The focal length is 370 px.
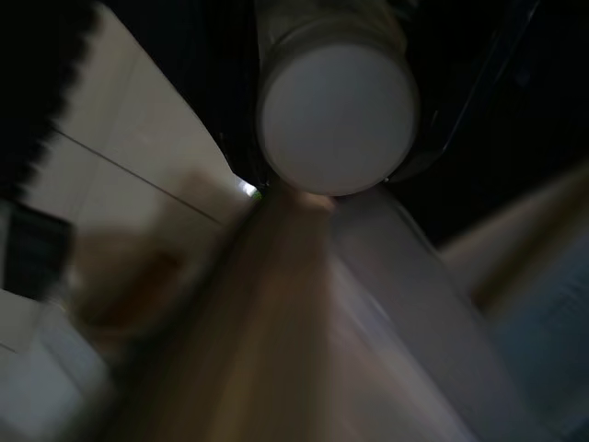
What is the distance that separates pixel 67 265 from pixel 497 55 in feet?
3.174

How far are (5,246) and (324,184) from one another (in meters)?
0.986

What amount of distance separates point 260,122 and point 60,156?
851 millimetres

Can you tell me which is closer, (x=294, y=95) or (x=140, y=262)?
(x=294, y=95)

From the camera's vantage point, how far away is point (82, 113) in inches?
28.14

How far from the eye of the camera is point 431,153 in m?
0.082

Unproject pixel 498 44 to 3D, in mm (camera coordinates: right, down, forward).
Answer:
(37, -33, 64)

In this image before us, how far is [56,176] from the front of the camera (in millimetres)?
772

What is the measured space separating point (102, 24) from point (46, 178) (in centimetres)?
35.0

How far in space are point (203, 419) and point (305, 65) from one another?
0.066 metres

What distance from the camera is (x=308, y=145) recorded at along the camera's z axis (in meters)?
0.073

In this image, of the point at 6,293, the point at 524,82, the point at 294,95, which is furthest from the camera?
the point at 6,293

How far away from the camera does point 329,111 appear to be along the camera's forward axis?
6.8 cm

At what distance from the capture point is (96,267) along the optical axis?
84.0 centimetres

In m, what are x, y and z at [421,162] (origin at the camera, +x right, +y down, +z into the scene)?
(0.030, -0.016, 0.085)

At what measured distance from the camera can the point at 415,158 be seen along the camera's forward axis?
83 mm

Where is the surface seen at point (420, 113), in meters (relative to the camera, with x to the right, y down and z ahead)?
(0.024, -0.022, 0.069)

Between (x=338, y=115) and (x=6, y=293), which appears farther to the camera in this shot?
(x=6, y=293)

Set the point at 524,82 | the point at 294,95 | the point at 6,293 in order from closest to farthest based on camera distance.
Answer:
the point at 294,95
the point at 524,82
the point at 6,293

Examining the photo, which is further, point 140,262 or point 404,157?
point 140,262

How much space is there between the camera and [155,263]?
809 millimetres

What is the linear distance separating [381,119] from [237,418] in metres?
0.064

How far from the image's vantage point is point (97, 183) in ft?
2.534
